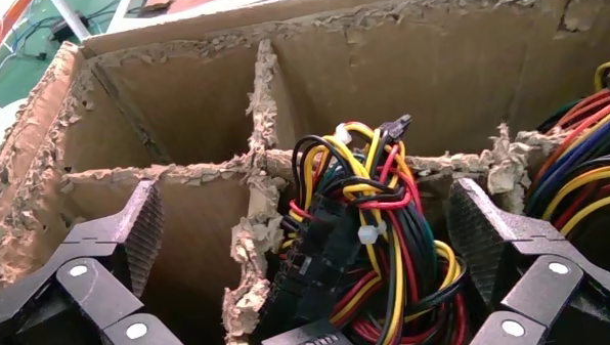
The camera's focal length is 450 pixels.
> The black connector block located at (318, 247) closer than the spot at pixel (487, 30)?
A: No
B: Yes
B: Yes
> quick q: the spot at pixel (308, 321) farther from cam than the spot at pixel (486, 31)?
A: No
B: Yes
A: No
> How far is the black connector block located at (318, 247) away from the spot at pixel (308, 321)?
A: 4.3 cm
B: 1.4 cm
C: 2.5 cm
C: 2.5 cm
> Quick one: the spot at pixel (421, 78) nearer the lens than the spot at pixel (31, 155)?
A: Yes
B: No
B: No
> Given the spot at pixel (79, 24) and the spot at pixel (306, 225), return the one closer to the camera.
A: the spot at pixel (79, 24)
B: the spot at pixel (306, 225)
B: the spot at pixel (306, 225)
